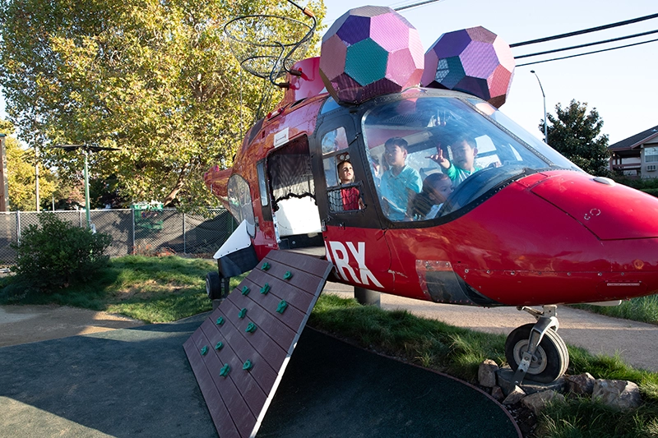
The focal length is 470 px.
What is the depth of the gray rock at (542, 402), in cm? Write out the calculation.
Edges: (520, 401), (564, 397)
Actual size ~ 32.2 cm
Size in the image = sqrt((564 - 520)**2 + (401 - 397)**2) = 44 px
Distance = focal length * actual size / size in the image = 470 * 32.2 / 44 = 344.0 cm
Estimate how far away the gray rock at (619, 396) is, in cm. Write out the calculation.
Edges: (593, 388), (640, 399)
Actual size ~ 34.1 cm
Size in the image = sqrt((640 - 593)**2 + (399 - 388)**2) = 48 px
Distance = focal length * actual size / size in the image = 470 * 34.1 / 48 = 333.9 cm
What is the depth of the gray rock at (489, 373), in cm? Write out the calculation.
Edges: (488, 359), (488, 388)
Actual size ~ 24.4 cm
Size in the image = 388 - 359 = 29 px
Distance = focal length * actual size / size in the image = 470 * 24.4 / 29 = 395.4 cm
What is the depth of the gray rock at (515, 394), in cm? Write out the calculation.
Edges: (519, 386), (504, 404)
Actual size ~ 18.2 cm
Size in the image = sqrt((519 - 504)**2 + (404 - 386)**2) = 23 px
Distance = focal length * actual size / size in the image = 470 * 18.2 / 23 = 371.9 cm
